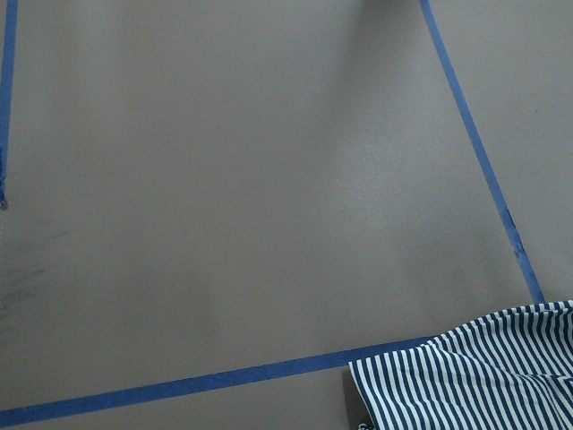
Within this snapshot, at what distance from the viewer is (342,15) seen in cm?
41.6

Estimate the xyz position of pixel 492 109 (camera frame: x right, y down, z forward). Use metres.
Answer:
(0.194, -0.101, 0.391)

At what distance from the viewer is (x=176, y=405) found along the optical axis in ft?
0.899

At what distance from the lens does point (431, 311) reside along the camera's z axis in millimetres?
315

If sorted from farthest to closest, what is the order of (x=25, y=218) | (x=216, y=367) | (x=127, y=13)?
(x=127, y=13) → (x=25, y=218) → (x=216, y=367)

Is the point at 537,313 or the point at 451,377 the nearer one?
the point at 451,377

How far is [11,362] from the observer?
0.898 feet

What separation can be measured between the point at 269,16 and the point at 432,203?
239 millimetres

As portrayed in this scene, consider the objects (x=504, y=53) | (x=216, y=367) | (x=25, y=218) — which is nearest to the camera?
(x=216, y=367)

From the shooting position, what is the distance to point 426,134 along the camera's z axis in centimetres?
37.3

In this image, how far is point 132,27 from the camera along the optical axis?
38.6cm

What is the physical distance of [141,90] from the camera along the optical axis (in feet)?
1.187

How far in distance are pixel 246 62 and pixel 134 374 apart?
0.910 feet

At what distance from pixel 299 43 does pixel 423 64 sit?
121mm

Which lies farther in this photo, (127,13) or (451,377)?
(127,13)

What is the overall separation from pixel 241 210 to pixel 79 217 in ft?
0.400

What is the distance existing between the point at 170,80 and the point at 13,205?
16.2 cm

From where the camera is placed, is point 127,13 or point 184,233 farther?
point 127,13

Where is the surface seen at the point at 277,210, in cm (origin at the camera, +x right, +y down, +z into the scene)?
(-0.7, -0.6, 33.2)

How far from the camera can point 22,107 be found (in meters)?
0.344

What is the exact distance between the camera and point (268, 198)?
1.100 ft

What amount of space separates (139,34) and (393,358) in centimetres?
35.3

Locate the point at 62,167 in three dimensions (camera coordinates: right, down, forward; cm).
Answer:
(-17.7, -3.9, 32.8)
